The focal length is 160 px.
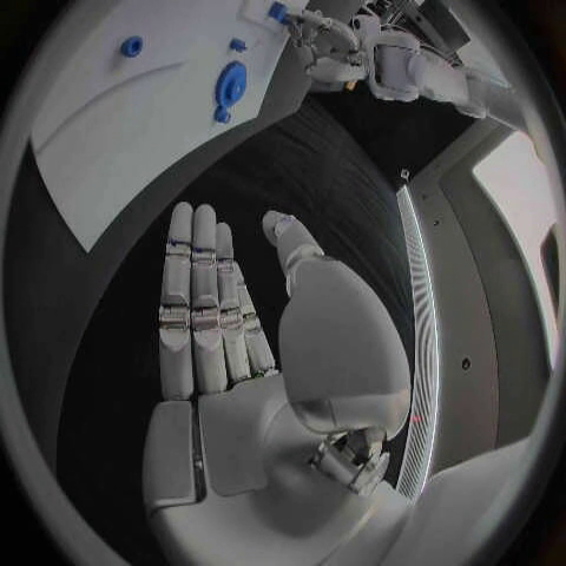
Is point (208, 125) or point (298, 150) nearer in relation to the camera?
point (208, 125)

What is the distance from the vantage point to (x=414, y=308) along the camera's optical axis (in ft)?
3.75

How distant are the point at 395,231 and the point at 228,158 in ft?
5.88

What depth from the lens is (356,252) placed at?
1002mm

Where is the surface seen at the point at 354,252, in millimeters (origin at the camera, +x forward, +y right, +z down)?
(991, 524, -160)

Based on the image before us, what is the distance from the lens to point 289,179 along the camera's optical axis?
3.122 ft

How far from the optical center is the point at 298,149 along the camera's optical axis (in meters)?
1.13

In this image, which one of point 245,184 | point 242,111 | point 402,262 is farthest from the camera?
point 402,262

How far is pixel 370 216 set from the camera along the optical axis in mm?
1278

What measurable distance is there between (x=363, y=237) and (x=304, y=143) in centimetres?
85.0

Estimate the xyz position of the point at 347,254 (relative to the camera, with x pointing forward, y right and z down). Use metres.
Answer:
(0.954, 0.452, -0.145)

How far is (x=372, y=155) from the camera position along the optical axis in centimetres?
201.9

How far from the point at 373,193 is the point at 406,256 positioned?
0.69 meters

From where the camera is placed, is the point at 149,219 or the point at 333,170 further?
the point at 333,170

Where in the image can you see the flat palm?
(254,390)

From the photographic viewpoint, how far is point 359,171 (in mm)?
1528

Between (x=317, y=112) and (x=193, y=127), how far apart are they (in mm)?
2420

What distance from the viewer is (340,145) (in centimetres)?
156.2
